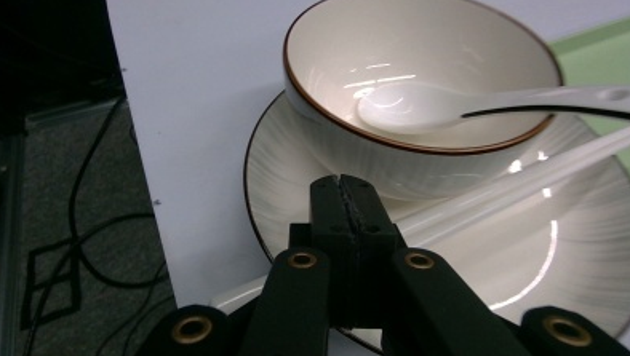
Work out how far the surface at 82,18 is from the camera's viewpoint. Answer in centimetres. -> 105.9 centimetres.
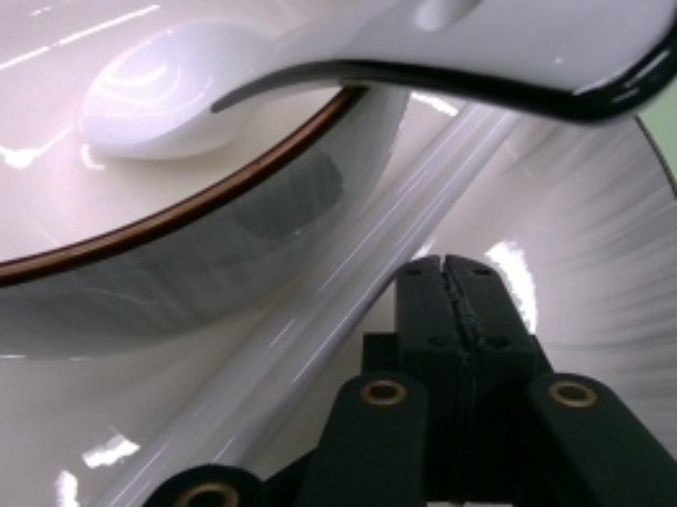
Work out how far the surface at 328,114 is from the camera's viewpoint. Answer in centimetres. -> 6.5 centimetres.
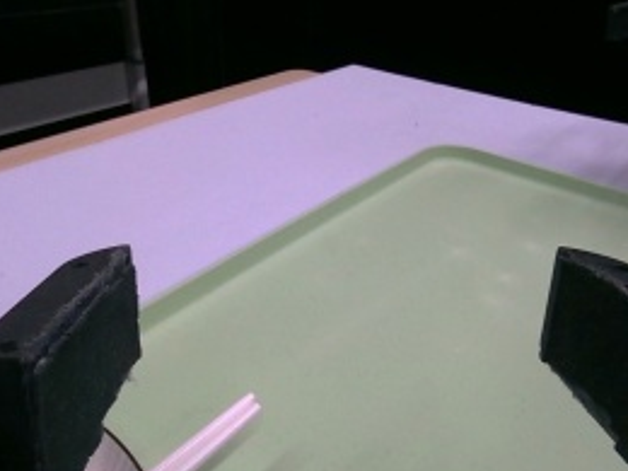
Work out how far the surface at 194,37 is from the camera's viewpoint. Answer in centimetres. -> 176.0 centimetres.
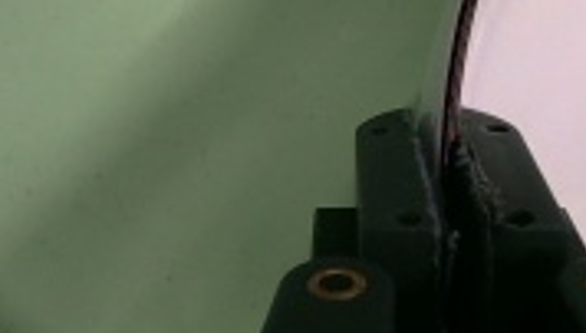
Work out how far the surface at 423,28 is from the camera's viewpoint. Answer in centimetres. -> 16.9 centimetres.
